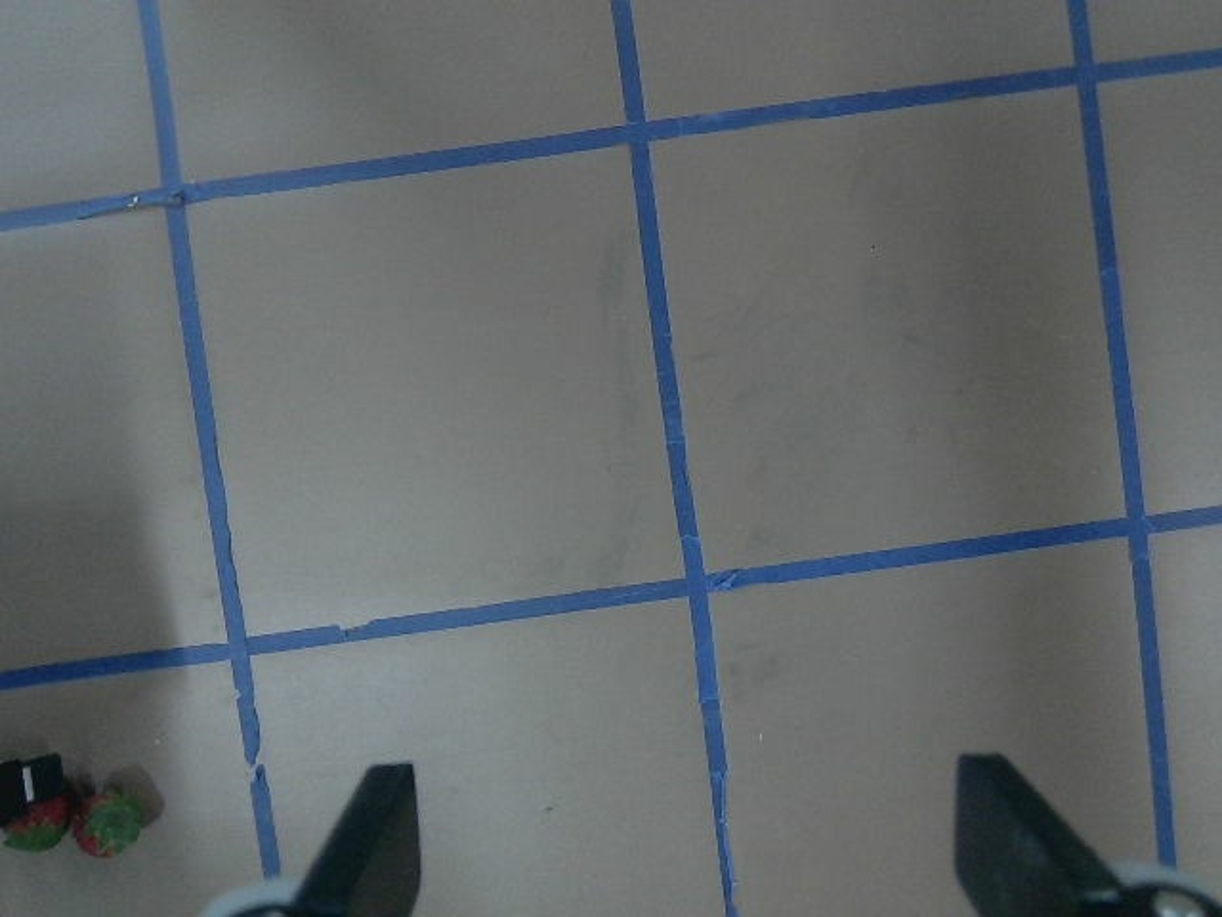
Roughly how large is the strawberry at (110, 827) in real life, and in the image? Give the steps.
Real size ≈ 3.2 cm
Endpoints: (84, 801), (129, 845)
Size in pixels = √((129 - 84)² + (845 - 801)²) = 63 px
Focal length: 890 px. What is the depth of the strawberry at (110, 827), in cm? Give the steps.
Depth = focal length · real size / size in pixels = 890 · 3.2 / 63 = 45.2 cm
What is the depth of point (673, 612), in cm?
47.0
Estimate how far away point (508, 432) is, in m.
0.464
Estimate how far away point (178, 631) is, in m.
0.466
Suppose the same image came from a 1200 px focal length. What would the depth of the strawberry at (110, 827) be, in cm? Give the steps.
Depth = focal length · real size / size in pixels = 1200 · 3.2 / 63 = 61.0 cm
